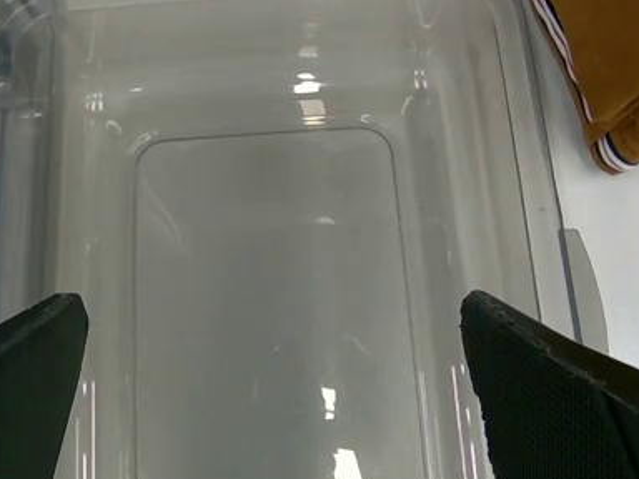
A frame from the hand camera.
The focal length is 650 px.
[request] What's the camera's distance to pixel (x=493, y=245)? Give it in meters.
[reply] roughly 0.412 m
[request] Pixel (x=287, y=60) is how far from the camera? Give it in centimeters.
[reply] roughly 43.9 cm
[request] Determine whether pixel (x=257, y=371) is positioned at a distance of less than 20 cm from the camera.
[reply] nope
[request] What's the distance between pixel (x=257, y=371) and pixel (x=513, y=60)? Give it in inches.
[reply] roughly 9.4 in
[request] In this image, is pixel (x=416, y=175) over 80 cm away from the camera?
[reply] nope
